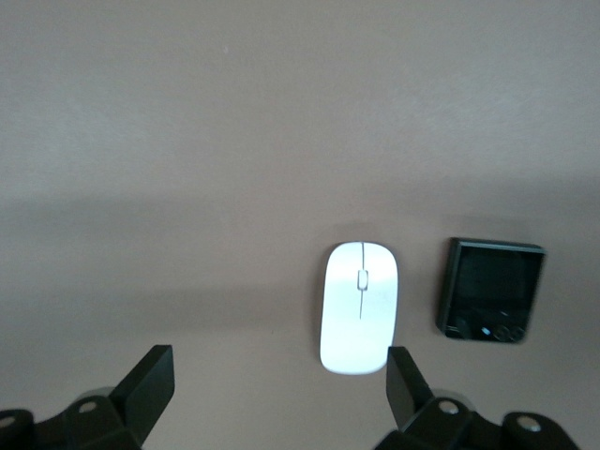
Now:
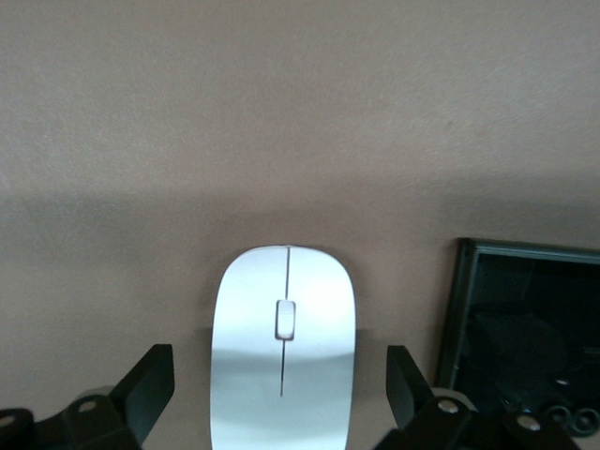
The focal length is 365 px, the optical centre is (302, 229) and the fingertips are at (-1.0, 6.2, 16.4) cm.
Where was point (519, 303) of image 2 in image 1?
[482, 274]
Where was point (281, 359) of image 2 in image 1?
[360, 299]
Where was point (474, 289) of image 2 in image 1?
[458, 267]
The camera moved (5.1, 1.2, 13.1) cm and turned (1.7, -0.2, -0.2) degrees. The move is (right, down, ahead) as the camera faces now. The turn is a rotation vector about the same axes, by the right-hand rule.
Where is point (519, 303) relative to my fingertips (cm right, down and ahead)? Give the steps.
Same point in image 1: (482, 274)
Lens distortion: small
With the camera's turn undone = (482, 274) rotated by (-1.7, 0.2, 0.2) degrees = (484, 286)
Disparity in x = 484 - 519 = -35 px
Pixels from centre = 484 - 302 = 182 px
Depth = (focal length * move right - pixels from centre * move ahead) / disparity = (365 * 5.1 - 182 * 13.1) / (-35) = (1861.5 - 2384.2) / (-35) = -522.7 / (-35) = 14.9 cm
Right of the camera: about 9.0 cm
Down from the camera: about 3.1 cm
From the fingertips = (right, down, depth) - fingertips = (9.0, 3.1, 14.9) - (-1.0, 6.2, 16.4) = (10.0, -3.1, -1.5) cm
Between the fingers? no
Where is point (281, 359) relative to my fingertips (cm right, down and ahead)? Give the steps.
Same point in image 1: (360, 299)
Lens distortion: small
With the camera's turn undone = (360, 299) rotated by (-1.7, 0.2, 0.2) degrees = (361, 311)
Disparity in x = 361 - 281 = 80 px
Pixels from centre = 361 - 302 = 59 px
Depth = (focal length * move right - pixels from centre * move ahead) / disparity = (365 * 5.1 - 59 * 13.1) / 80 = (1861.5 - 772.9) / 80 = 1088.6 / 80 = 13.6 cm
Right of the camera = (x - centre x) * depth / focal length = (281 - 302) * 13.6 / 365 = -0.8 cm
Down from the camera = (y - centre y) * depth / focal length = (359 - 229) * 13.6 / 365 = 4.8 cm
From the fingertips = (right, down, depth) - fingertips = (-0.8, 4.8, 13.6) - (-1.0, 6.2, 16.4) = (0.2, -1.4, -2.8) cm
Between the fingers? maybe
